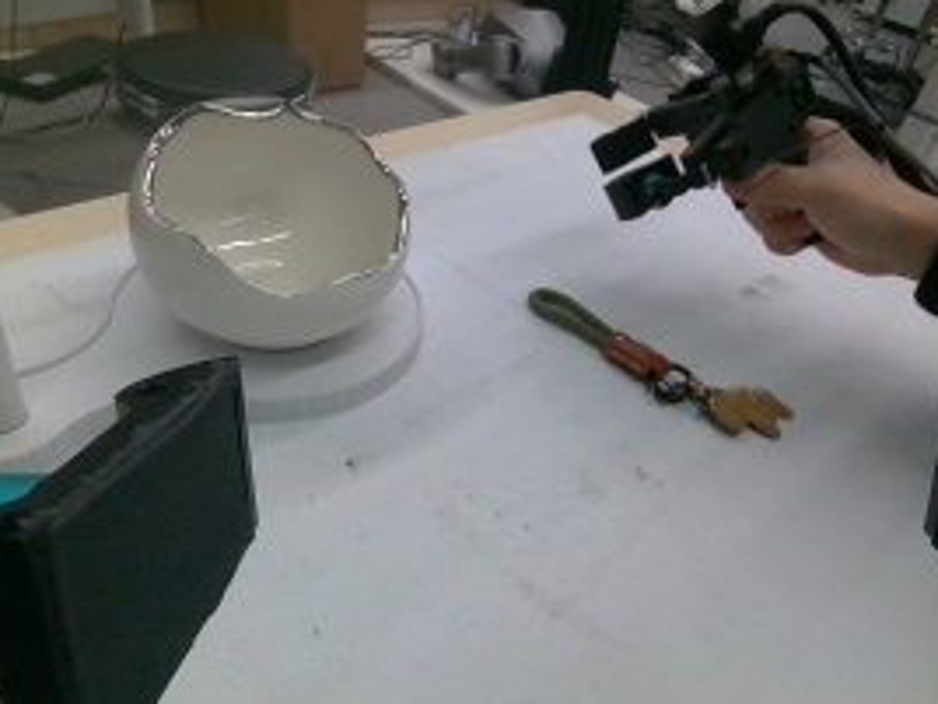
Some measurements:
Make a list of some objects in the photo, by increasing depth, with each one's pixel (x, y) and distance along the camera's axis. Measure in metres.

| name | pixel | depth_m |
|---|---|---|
| white ceramic bowl | [274, 225] | 0.424 |
| green keychain | [743, 408] | 0.437 |
| black round stool | [162, 75] | 1.206 |

